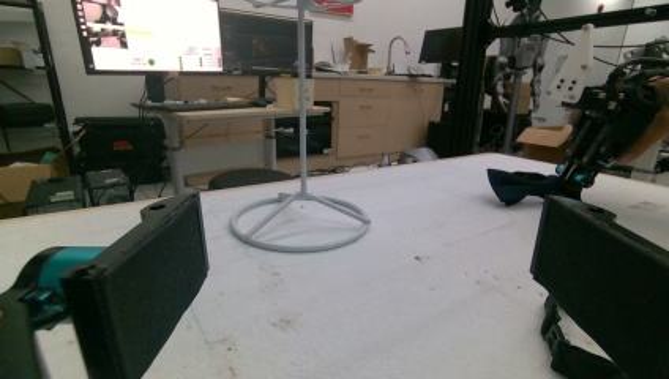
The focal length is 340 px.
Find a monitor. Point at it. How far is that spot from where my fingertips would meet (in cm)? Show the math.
Where the fingertips would meet: pixel (363, 211), depth ≈ 11.4 cm
Monitor: pixel (142, 35), depth ≈ 142.2 cm
Forward = object depth − fingertip depth = 142.2 − 11.4 = 130.8 cm
Right of the fingertips ≈ -81.3 cm
Down from the fingertips ≈ -65.1 cm
Total distance = √(forward² + right² + down²) = √(130.8² + (-81.3)² + (-65.1)²) = 167.2 cm
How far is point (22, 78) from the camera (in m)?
2.268
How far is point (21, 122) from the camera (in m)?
2.171
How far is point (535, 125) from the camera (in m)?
3.762
